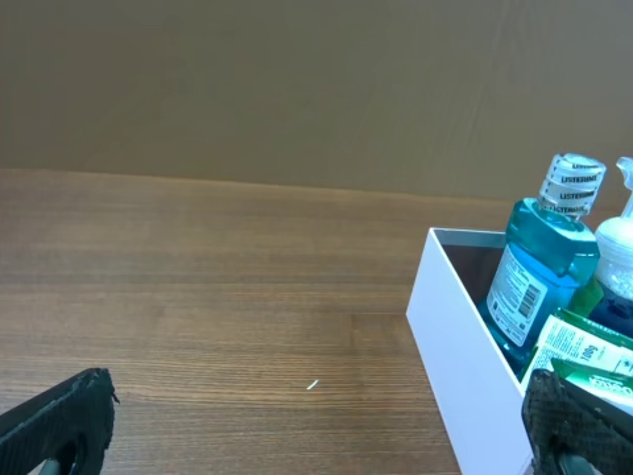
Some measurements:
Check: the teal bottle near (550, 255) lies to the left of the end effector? No
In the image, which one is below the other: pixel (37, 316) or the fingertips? The fingertips
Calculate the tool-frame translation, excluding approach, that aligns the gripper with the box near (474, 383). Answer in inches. Right: 3.6 inches, down: 4.6 inches
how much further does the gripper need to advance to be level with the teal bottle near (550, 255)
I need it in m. 0.175 meters
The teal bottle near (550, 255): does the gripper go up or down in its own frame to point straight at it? Down
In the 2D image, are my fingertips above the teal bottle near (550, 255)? No
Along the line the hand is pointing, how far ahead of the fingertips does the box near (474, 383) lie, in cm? 12.0 centimeters
